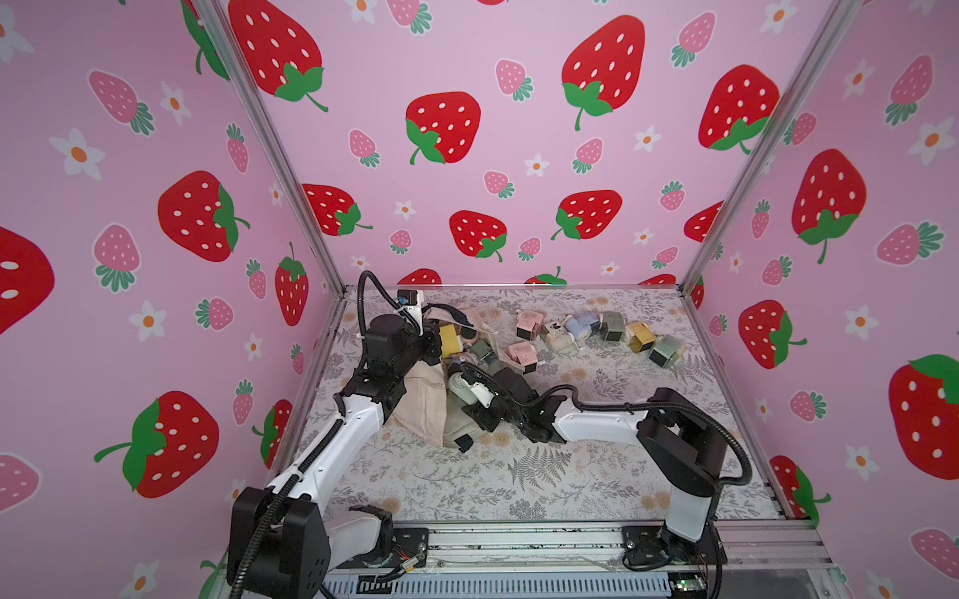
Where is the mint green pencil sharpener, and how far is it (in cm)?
(668, 352), 100.6 cm
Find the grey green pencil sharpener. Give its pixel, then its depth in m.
(613, 325), 1.062 m
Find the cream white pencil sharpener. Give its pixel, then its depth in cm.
(558, 338), 105.4 cm
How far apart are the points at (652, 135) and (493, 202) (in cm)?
43.1
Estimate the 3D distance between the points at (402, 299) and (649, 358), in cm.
73.5
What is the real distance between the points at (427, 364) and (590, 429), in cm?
37.3
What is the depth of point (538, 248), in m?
1.166
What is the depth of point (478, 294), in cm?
121.9
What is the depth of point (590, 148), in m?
0.919
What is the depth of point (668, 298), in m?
1.217
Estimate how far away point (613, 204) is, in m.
1.039
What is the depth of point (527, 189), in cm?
100.4
